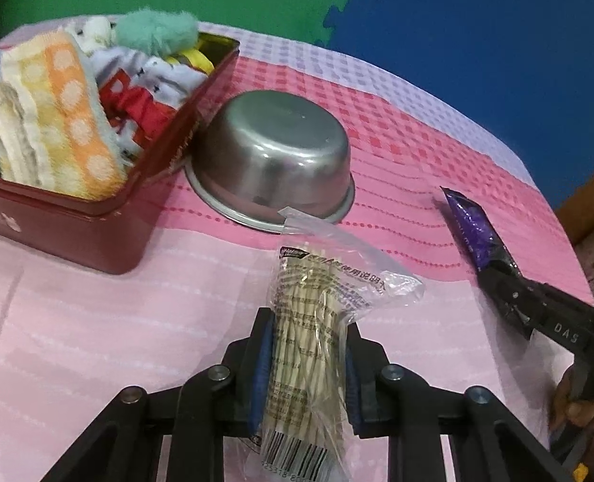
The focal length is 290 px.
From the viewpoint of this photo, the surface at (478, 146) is 457 mm away.
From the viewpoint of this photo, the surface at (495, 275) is 196 mm away.
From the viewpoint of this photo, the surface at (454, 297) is 190 mm away.
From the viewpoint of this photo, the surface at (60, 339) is 96 mm away.
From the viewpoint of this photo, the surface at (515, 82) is 440 mm away.
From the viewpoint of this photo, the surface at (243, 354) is 87 mm away.
